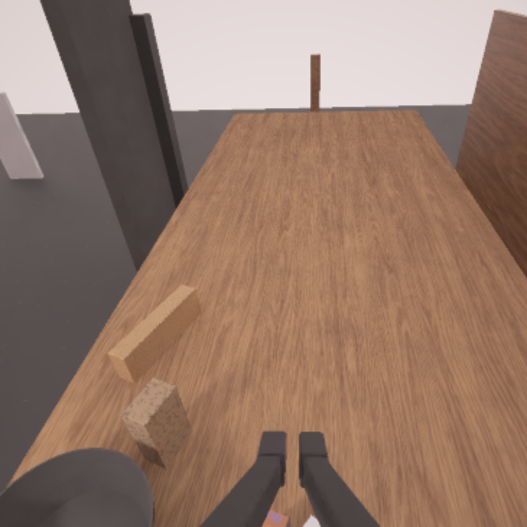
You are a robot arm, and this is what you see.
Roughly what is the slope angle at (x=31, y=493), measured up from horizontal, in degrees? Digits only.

74

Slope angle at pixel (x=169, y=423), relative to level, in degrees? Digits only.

90

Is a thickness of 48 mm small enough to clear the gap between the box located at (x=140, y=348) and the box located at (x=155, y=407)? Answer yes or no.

Yes

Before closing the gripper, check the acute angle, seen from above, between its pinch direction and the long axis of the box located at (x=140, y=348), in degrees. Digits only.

66

